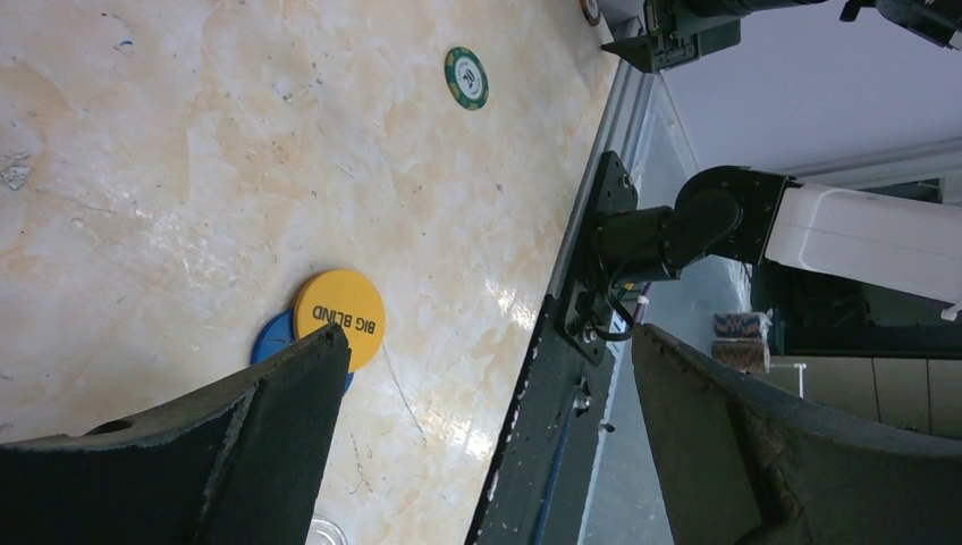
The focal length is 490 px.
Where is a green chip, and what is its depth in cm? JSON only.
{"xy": [465, 74], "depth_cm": 31.5}
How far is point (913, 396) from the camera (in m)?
3.357
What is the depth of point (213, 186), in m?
0.191
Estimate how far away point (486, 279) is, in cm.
32.0
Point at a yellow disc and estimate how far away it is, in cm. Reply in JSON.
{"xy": [338, 298], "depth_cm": 22.2}
